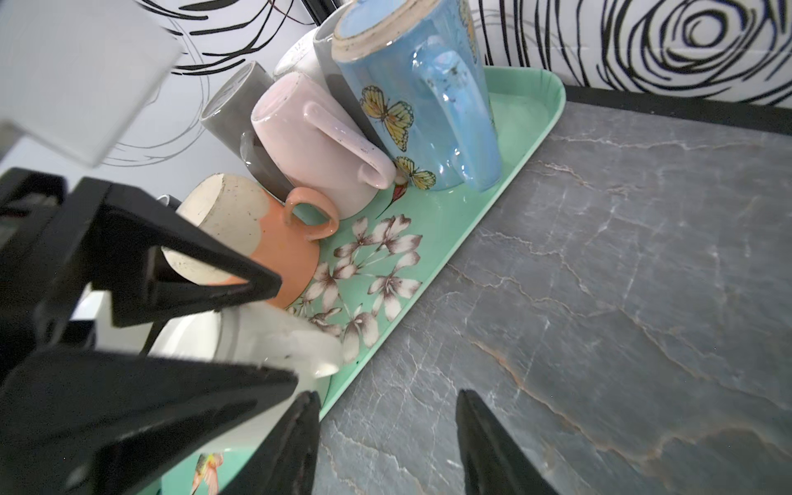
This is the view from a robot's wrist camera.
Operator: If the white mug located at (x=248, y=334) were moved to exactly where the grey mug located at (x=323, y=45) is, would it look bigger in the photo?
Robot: no
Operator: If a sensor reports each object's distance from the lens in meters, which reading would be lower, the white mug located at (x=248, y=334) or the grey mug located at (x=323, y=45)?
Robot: the white mug
